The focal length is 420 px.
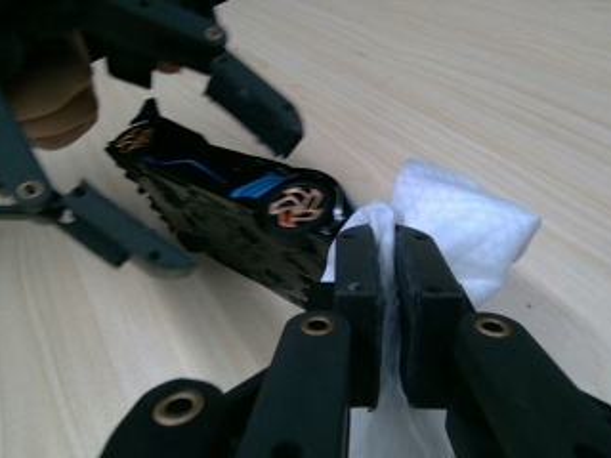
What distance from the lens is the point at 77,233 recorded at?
12.8cm

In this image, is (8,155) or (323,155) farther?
(323,155)

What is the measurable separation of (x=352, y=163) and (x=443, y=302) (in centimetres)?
17.5

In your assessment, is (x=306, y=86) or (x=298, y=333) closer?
(x=298, y=333)

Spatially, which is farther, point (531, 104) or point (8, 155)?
point (531, 104)

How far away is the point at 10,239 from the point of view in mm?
264

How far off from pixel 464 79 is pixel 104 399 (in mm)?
268

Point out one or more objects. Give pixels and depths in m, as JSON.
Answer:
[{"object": "white wipe", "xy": [455, 224], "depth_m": 0.094}]

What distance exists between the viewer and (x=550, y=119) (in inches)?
8.70

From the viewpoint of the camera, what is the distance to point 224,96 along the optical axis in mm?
158

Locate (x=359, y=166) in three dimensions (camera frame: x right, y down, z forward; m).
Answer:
(0.031, -0.035, 0.233)

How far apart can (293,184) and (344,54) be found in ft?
0.763

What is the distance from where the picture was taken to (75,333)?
203mm

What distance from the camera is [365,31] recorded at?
1.123 feet

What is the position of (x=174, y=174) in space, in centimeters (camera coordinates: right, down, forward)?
(-4.4, -1.9, 14.6)

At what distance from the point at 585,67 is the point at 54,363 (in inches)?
13.09

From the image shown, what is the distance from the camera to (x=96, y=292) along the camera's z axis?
0.712ft

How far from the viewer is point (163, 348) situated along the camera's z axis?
0.186 meters
